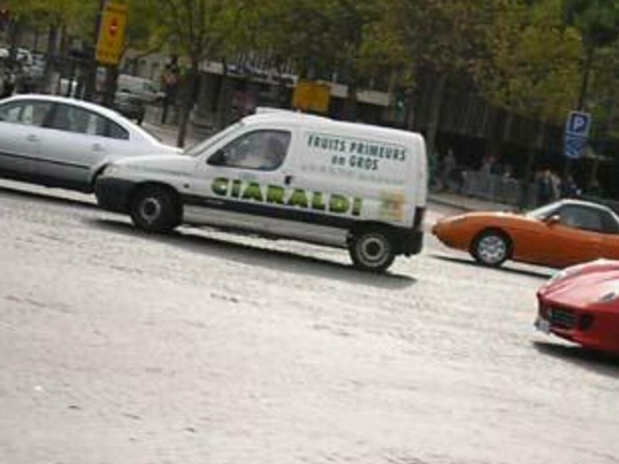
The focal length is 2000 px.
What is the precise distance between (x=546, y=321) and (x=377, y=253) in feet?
23.6

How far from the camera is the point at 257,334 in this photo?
15.4 m

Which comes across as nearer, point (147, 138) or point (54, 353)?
point (54, 353)

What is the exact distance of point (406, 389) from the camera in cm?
1357

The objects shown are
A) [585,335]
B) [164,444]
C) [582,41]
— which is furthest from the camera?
[582,41]

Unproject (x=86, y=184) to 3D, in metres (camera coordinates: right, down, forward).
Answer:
(-3.16, -0.68, 28.57)

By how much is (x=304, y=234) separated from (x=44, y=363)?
509 inches

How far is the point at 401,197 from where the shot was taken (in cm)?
2521

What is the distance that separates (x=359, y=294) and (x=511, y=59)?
52006mm

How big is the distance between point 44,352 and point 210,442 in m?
2.70

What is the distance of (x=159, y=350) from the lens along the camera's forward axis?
13411 mm

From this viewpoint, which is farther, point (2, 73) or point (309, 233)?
point (2, 73)

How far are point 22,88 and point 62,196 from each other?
43150 mm

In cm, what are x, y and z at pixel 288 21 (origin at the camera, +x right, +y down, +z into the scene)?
(-83, -822, 7831)

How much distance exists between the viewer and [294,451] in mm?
10193

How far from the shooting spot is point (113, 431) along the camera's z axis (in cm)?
996

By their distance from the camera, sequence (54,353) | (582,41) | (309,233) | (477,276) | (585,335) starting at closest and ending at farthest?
(54,353), (585,335), (309,233), (477,276), (582,41)

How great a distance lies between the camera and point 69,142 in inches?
1125

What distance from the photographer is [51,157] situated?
1125 inches

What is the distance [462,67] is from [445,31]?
1486 mm

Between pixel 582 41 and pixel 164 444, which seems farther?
pixel 582 41

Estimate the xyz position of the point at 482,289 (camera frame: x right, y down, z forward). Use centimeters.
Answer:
(227, 76, 2630)

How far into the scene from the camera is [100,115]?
28777mm
